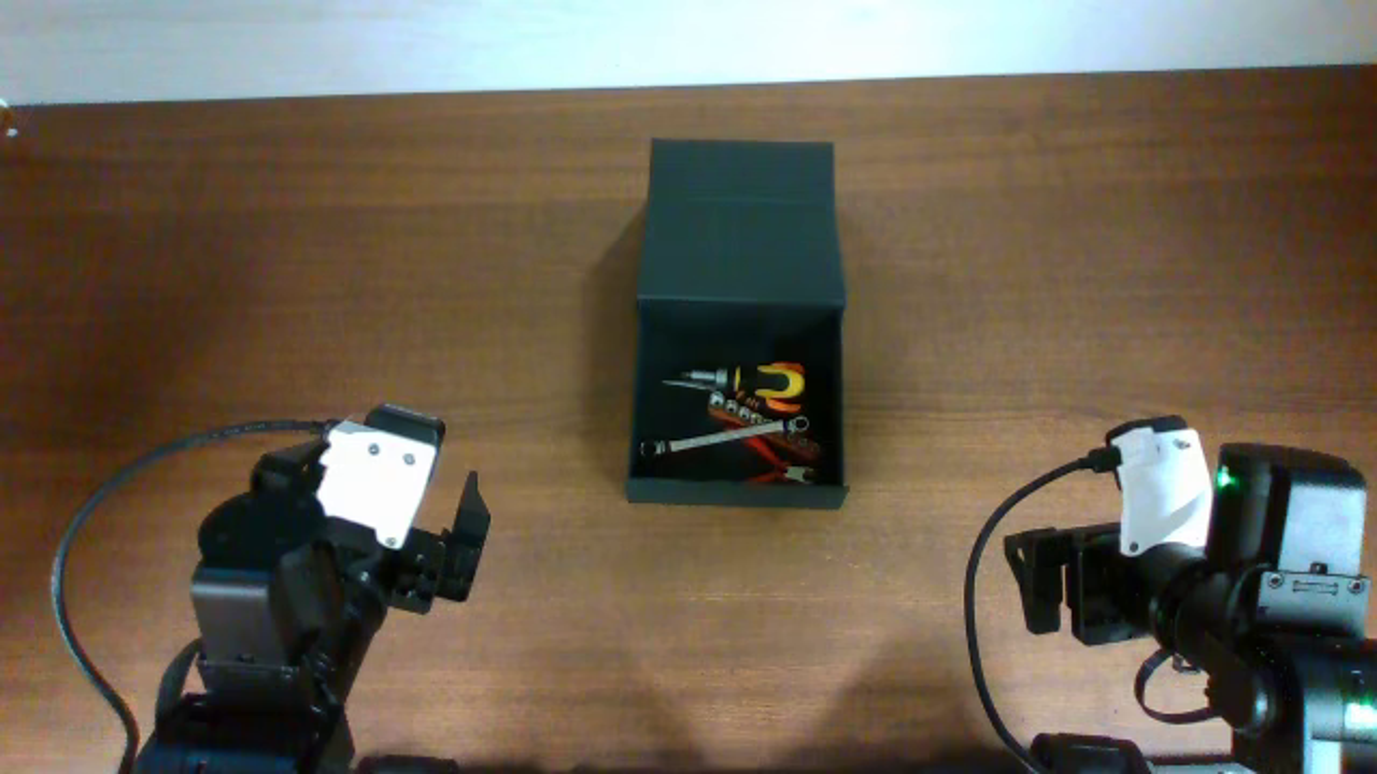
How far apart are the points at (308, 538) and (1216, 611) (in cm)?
45.6
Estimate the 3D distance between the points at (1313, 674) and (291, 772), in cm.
44.5
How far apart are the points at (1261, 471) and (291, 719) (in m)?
0.482
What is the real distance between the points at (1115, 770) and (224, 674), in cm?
57.6
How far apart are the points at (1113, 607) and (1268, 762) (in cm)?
16.1
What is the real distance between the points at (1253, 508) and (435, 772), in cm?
55.1
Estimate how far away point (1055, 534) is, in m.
0.600
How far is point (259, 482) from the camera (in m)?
0.590
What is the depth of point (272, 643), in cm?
45.5
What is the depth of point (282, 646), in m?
0.459
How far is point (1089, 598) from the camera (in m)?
0.587
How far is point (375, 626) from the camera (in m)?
0.554
